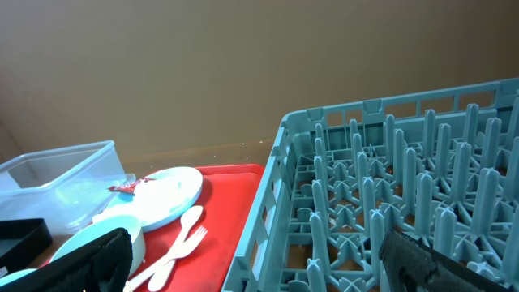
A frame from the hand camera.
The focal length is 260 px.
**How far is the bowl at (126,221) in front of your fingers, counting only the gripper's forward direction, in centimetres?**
23.8 centimetres

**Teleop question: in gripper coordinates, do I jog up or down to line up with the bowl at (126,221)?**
down

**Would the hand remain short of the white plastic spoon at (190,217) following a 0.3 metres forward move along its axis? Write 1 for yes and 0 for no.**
0

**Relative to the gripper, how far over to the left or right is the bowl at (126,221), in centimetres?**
left by 19.8 centimetres

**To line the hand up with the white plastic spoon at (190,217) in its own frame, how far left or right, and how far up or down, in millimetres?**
left by 108 millimetres, down by 208 millimetres

